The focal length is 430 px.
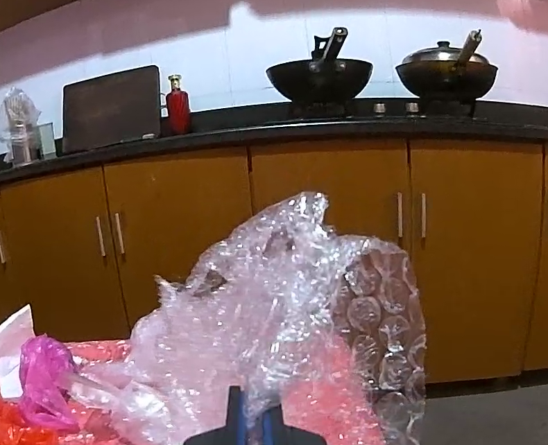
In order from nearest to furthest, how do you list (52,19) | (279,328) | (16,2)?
(279,328) → (16,2) → (52,19)

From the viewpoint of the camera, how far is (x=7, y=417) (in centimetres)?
28.5

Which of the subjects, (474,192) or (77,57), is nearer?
(474,192)

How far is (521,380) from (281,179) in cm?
95.8

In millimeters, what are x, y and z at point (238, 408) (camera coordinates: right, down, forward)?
(-9, 49, 105)

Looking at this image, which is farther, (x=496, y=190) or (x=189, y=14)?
(x=189, y=14)

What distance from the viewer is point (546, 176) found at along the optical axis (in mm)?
945

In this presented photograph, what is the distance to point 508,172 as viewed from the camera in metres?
0.96

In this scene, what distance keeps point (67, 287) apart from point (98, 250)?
16.2 centimetres

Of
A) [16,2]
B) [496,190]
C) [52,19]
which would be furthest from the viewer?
[52,19]

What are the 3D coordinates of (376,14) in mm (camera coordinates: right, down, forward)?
(381, -788, 1431)

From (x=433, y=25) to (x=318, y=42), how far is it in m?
0.59

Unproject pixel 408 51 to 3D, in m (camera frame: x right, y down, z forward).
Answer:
(0.497, -0.648, 1.442)

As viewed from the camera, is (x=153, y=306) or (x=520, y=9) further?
(x=520, y=9)

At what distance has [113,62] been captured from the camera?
1547mm

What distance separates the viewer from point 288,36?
4.845 feet

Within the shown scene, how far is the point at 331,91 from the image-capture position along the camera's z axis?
1.18m

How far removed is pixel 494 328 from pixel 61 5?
79.08 inches

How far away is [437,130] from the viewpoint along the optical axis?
0.95 meters

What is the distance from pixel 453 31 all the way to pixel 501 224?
857 mm

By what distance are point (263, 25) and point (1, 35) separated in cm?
121.8

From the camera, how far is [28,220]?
108.7cm

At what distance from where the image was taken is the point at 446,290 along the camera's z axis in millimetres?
1028
